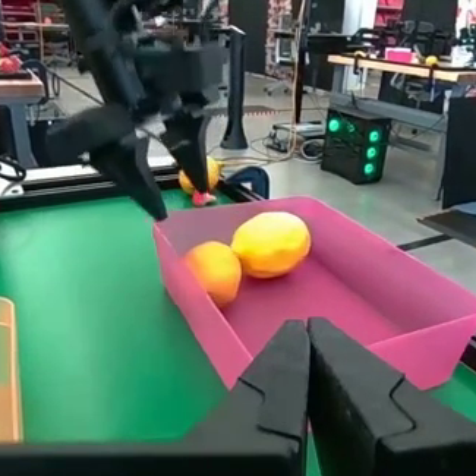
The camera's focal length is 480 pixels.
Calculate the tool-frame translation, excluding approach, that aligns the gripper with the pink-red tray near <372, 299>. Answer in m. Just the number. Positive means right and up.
[0.103, -0.134]

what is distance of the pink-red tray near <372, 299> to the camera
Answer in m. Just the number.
0.446

